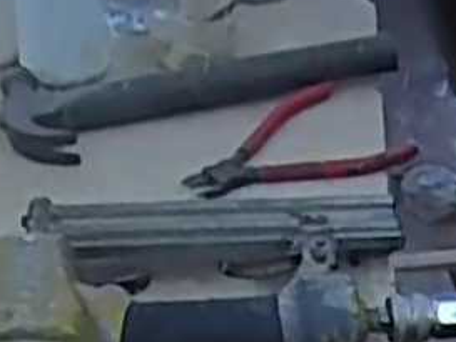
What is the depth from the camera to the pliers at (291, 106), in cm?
71.5
